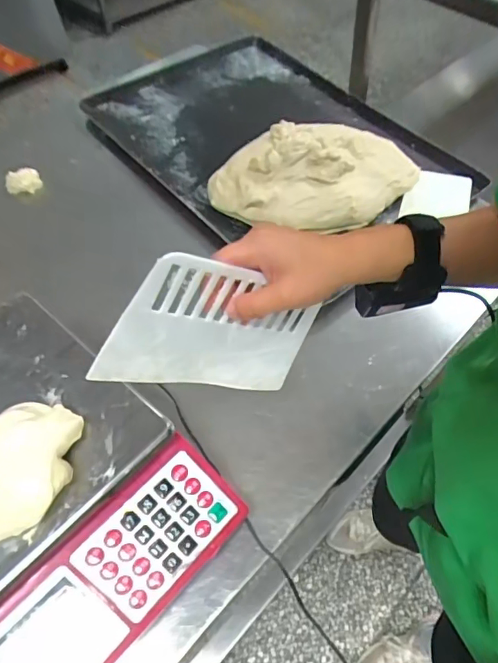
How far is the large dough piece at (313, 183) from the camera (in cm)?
71.8
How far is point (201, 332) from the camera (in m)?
0.377
